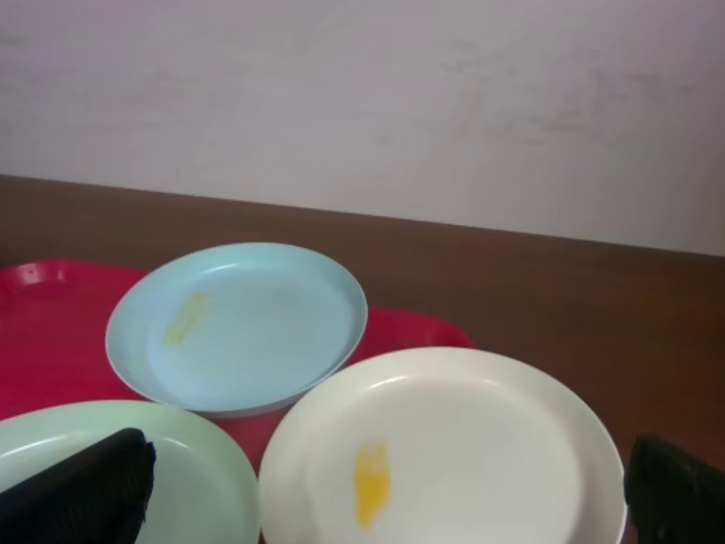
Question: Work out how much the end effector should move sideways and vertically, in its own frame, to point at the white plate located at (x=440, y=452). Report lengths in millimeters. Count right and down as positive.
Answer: (30, 141)

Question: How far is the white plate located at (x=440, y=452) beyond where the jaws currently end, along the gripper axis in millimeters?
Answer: 146

